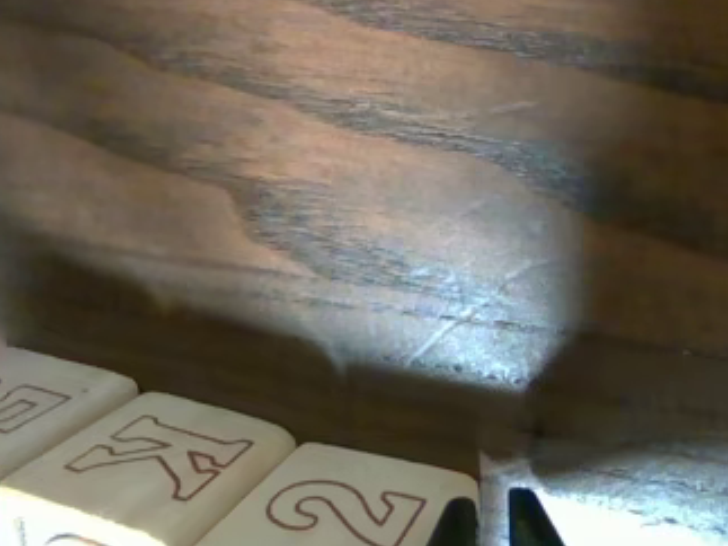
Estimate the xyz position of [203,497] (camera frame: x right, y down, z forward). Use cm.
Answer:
(-2.1, 3.0, 10.1)

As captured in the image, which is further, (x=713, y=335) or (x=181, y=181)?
(x=181, y=181)

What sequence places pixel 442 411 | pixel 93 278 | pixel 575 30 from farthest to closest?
pixel 93 278, pixel 442 411, pixel 575 30

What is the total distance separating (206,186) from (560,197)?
0.053 m

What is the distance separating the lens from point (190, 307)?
0.121 meters

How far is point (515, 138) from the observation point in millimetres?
91

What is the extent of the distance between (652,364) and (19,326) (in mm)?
109

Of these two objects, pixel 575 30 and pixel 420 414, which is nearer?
pixel 575 30

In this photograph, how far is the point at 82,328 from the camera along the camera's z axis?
0.132 meters

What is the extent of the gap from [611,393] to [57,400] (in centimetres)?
8.6

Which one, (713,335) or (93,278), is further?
(93,278)

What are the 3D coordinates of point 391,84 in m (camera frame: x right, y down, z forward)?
(0.004, -0.024, 0.096)

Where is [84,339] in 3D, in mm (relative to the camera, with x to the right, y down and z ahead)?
(-47, 12, 133)

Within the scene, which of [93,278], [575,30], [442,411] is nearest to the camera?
[575,30]

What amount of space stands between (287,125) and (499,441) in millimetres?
54

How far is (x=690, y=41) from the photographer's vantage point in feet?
0.259

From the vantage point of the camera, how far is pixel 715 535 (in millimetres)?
93

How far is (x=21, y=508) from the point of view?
103 mm

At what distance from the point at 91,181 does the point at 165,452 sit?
0.044 meters

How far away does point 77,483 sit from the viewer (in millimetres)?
104

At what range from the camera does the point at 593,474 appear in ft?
0.321

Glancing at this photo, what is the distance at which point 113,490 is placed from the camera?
0.336ft

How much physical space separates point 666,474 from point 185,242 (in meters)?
0.078
